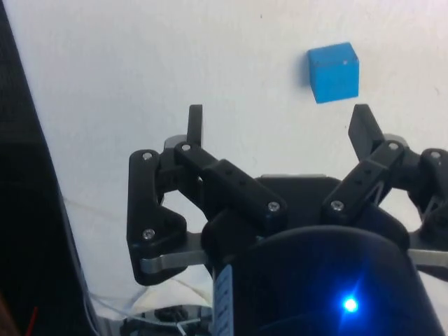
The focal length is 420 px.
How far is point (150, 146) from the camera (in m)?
0.62
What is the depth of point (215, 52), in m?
0.52
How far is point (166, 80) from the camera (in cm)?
54.8
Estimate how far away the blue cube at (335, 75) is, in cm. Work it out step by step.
Physical size ≈ 6.6 cm
Edge pixels: (330, 46), (339, 99)
Size in the image = √((339 - 330)² + (99 - 46)²) = 54 px
Depth = focal length · physical size / size in the image = 420 · 6.6 / 54 = 51.3 cm
